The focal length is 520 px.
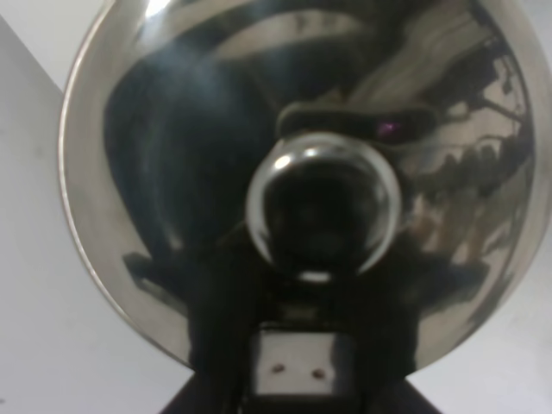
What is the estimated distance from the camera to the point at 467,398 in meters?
0.280

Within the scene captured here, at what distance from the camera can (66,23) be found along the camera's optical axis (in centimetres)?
27.9

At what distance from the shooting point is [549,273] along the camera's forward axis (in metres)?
0.207

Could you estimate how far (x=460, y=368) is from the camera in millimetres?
268

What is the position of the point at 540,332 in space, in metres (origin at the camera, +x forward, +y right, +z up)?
(0.226, 0.113, -0.055)

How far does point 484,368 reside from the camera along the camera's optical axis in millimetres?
259

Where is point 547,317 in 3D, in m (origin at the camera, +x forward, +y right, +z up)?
(0.220, 0.113, -0.047)

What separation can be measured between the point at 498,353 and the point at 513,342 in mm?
12

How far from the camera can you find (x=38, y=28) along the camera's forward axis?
0.957 feet

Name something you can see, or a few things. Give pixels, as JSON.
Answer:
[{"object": "stainless steel teapot", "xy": [173, 172]}]

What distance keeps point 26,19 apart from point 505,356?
303 mm

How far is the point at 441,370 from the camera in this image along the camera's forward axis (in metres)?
0.278

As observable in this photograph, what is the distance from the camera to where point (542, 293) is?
0.702 ft
